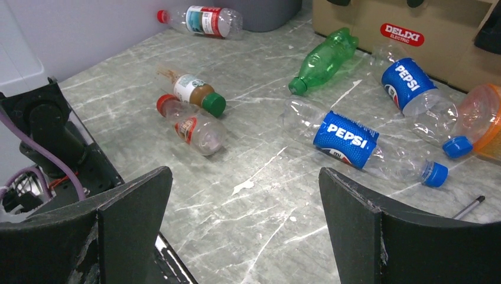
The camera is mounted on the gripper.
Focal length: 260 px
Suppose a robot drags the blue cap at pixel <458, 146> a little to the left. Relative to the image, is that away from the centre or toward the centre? toward the centre
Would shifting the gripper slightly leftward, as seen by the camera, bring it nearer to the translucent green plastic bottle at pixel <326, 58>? no
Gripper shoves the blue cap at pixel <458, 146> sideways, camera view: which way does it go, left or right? right
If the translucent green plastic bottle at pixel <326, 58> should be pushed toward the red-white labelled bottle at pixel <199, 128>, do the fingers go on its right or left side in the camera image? right
